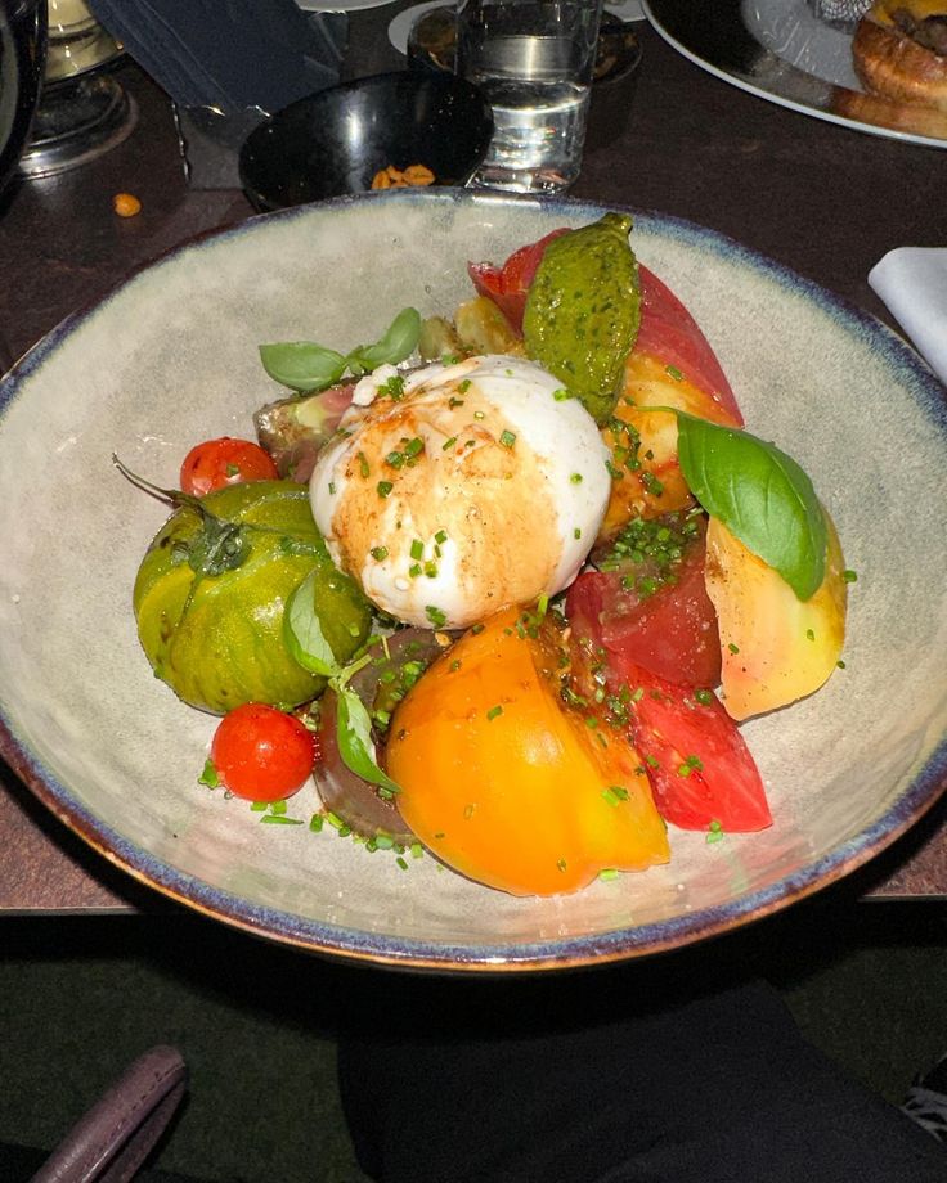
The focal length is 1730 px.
> Estimate depth: the black bowl at x=366, y=138. [centimeters]
63.4cm
> Estimate depth: the burrata cheese ball. [centimeters]
45.4cm
> Estimate depth: the small basil sprig at x=337, y=679. [centimeters]
45.4cm
> Estimate depth: the red tomato wedge at x=682, y=743. [centimeters]
45.0cm
